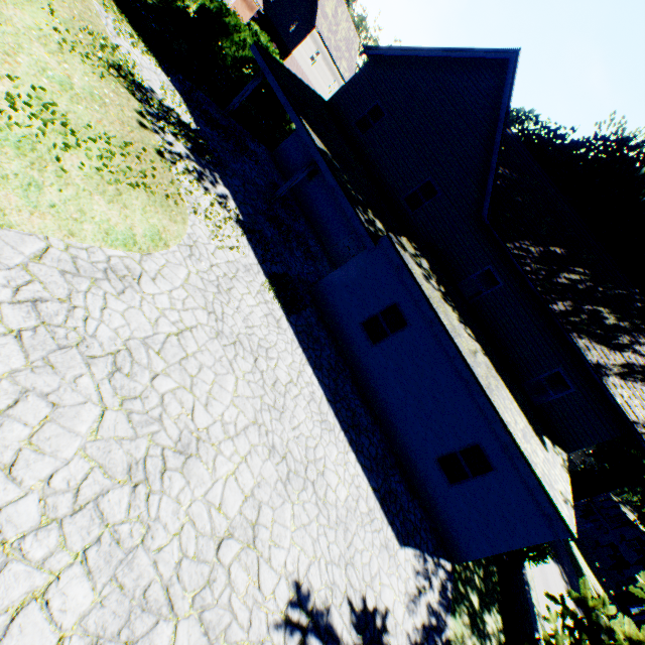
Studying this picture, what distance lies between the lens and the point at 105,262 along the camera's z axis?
204 inches

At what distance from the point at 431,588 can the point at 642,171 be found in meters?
22.9

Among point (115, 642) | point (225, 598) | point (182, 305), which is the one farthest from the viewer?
point (182, 305)

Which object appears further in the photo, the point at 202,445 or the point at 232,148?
the point at 232,148

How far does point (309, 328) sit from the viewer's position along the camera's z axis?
33.9 ft

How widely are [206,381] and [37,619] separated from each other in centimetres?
327

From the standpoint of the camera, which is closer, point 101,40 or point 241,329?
point 241,329

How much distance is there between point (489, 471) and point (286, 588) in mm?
7419

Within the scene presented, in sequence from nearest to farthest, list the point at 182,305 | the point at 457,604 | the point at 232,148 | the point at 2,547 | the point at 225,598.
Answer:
the point at 2,547 → the point at 225,598 → the point at 182,305 → the point at 457,604 → the point at 232,148

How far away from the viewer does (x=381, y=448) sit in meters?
9.98

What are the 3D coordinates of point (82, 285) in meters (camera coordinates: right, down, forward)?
(-3.47, -0.53, 4.65)

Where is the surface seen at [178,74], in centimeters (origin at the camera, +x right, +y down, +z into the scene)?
(-564, -976, 1267)

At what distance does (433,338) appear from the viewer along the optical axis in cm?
1034

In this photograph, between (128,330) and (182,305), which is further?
(182,305)

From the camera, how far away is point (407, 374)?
35.0 feet

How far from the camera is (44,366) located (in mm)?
3746

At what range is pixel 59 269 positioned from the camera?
4.51 m

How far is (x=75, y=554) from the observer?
10.3 ft

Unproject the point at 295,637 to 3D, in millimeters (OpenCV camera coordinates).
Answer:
(-375, 4417, 4523)

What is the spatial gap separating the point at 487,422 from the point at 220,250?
912cm

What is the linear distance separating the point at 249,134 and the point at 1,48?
12086 millimetres

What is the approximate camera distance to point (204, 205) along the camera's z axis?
29.0ft

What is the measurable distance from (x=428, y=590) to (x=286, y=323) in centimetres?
765
